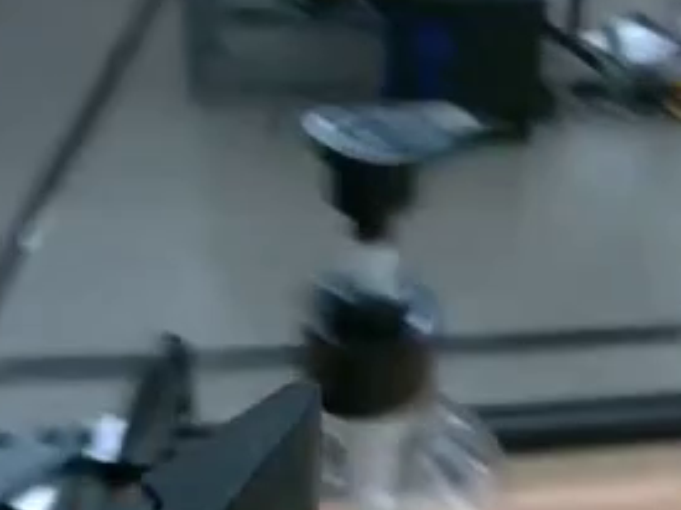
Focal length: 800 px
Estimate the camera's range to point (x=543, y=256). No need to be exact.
206 cm.
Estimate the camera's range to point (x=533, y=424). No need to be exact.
34 cm.
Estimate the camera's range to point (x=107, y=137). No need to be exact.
270 cm.
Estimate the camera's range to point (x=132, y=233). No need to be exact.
218 cm.
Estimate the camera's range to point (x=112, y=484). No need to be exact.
33 cm.
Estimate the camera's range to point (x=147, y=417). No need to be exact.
34 cm.
